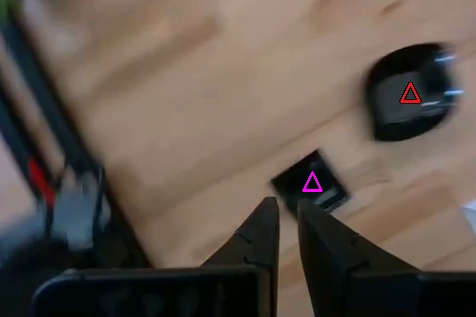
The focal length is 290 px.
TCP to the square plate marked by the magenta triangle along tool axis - 17.9cm
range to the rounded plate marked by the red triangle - 28.9cm
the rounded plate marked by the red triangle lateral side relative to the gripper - right
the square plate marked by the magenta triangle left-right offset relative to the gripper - 4.0cm to the right
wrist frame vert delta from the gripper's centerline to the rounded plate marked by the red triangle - 2.2cm up
